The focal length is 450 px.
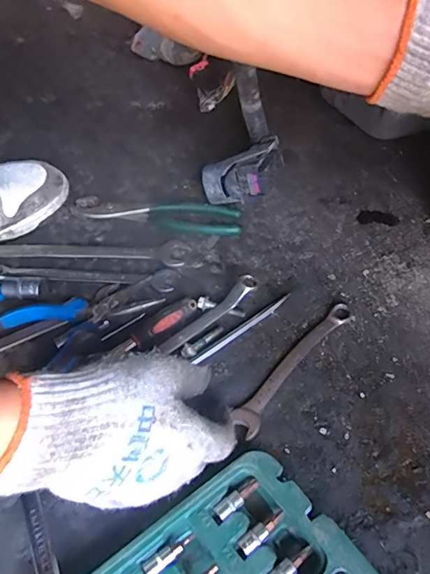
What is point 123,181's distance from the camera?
572mm

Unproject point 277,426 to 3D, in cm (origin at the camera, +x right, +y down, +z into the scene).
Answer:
(5.0, 11.2, 36.7)

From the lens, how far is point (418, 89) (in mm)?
240

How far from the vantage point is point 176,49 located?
71.1 centimetres

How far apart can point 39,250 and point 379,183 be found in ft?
1.326

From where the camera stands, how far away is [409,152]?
23.29 inches

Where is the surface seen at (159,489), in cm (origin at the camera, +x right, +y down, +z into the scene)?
(-3.3, 12.2, 27.4)

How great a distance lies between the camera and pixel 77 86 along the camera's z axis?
0.725 metres

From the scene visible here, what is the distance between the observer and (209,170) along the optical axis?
19.68 inches

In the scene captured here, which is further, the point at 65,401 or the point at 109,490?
the point at 109,490

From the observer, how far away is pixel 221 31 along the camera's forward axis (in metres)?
0.255

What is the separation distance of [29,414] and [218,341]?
0.218 metres

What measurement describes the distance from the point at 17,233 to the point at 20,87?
1.185 feet

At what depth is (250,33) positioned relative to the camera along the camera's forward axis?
0.823 ft

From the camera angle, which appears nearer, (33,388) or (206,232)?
(33,388)

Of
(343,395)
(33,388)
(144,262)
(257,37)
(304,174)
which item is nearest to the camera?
(33,388)

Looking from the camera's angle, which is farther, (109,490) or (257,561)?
(257,561)

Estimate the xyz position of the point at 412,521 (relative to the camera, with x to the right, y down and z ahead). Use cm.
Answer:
(13.9, 16.5, 32.1)

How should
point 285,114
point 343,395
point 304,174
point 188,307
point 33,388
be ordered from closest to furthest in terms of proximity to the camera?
point 33,388
point 343,395
point 188,307
point 304,174
point 285,114

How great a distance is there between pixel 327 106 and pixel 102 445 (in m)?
0.582

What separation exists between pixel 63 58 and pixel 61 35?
10.0 centimetres

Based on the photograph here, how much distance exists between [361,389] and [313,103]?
0.452 m

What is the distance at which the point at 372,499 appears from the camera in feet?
1.085
